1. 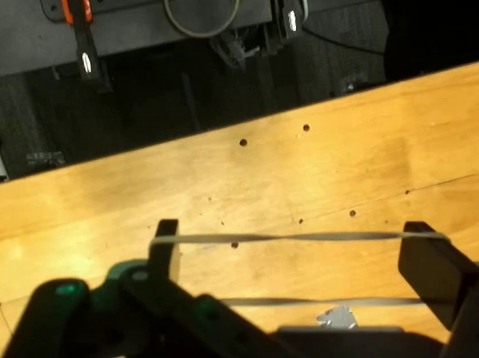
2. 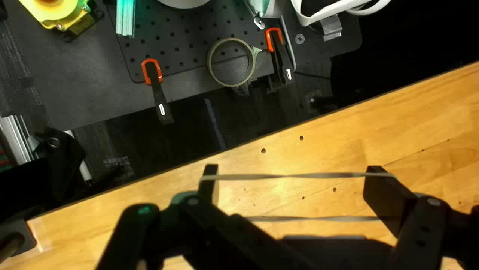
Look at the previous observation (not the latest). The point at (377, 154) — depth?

The point at (377, 154) sits 55.6 cm from the camera.

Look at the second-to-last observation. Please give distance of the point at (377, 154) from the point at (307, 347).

A string stretched from the point at (377, 154) to the point at (307, 347) would measure 49.7 cm.

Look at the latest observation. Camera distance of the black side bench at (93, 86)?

Along the camera's viewing axis, the black side bench at (93, 86) is 47.3 cm out.

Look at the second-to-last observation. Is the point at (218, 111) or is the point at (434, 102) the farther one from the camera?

Ranking the point at (218, 111) and the point at (434, 102) by depth, the farther comes out as the point at (218, 111).

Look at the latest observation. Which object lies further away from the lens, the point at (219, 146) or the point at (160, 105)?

Between the point at (219, 146) and the point at (160, 105), the more distant from the lens is the point at (219, 146).

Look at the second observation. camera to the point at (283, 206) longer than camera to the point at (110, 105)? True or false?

True

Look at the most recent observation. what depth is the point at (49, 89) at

Measured from the camera, the point at (49, 89) is 46.0 cm away.

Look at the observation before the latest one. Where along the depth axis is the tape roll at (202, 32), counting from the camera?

The camera is separated from the tape roll at (202, 32) by 49.4 cm.

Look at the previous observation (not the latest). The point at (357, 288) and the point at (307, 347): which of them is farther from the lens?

Between the point at (357, 288) and the point at (307, 347), the object deeper in the scene is the point at (357, 288).

